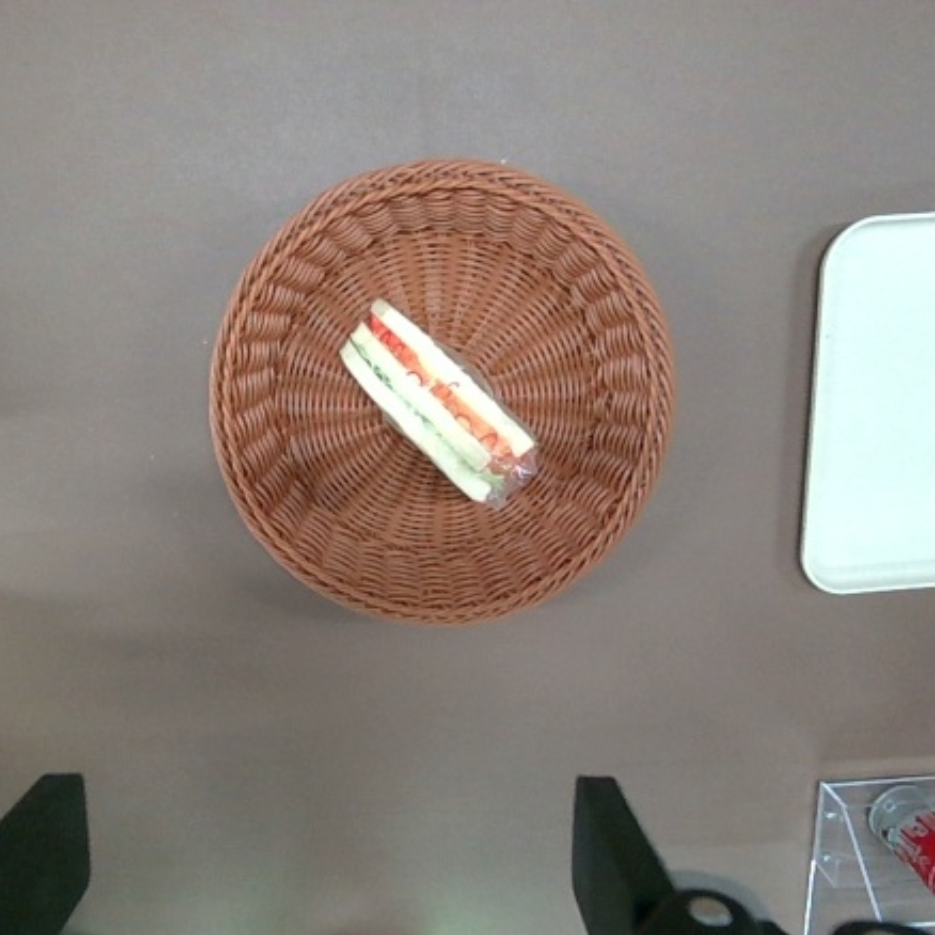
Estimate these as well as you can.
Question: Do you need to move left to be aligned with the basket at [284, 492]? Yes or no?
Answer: yes

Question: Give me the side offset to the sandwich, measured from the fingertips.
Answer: right 0.036 m

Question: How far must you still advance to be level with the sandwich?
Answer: around 0.340 m

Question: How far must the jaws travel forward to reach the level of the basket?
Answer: around 0.409 m

